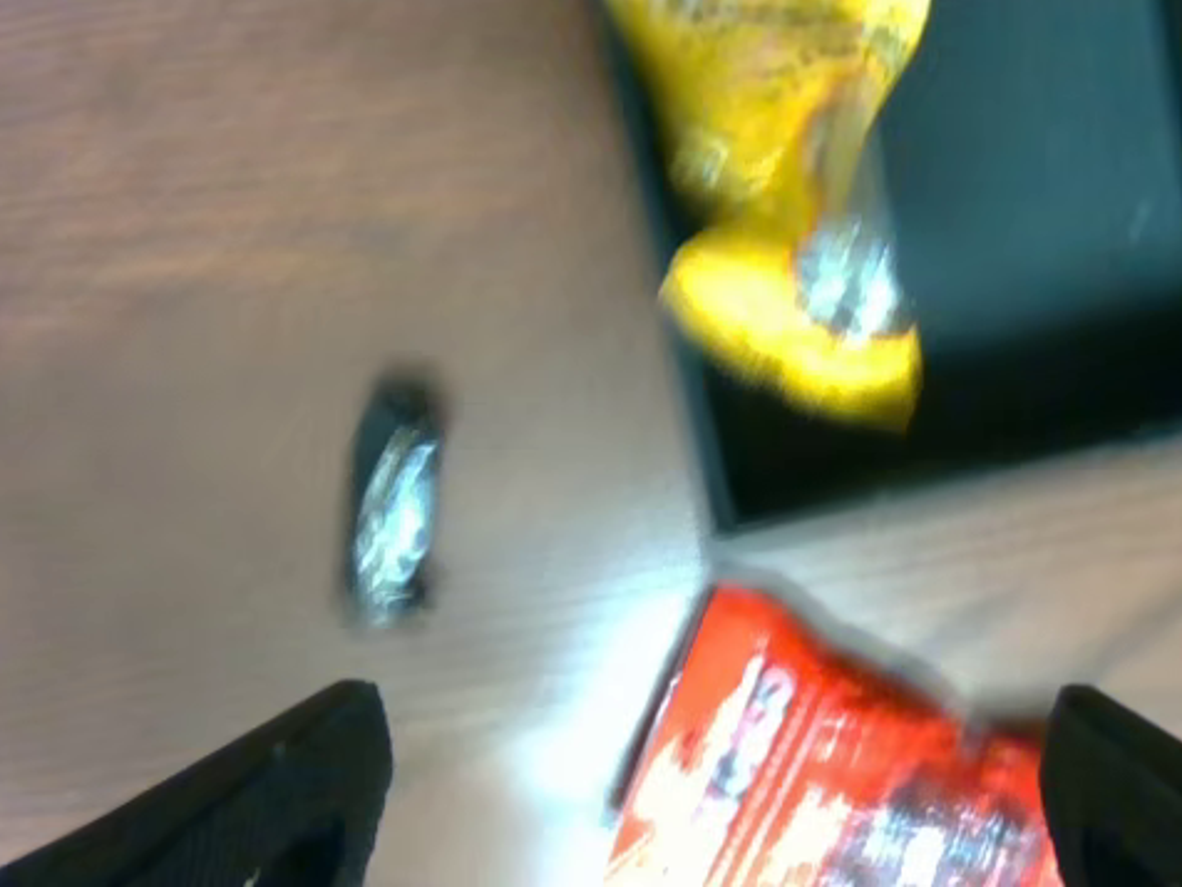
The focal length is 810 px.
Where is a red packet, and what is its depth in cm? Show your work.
Pixel: (815, 783)
Edges: (649, 736), (1011, 736)
Apparent size = 1011 - 649 = 362 px
True size ~ 13.9 cm
Distance from the camera = focal length * true size / apparent size = 810 * 13.9 / 362 = 31.1 cm
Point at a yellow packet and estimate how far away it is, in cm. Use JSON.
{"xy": [771, 65], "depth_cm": 21.6}
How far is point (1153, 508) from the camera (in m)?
0.30
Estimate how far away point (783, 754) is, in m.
0.30
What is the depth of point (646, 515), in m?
0.30
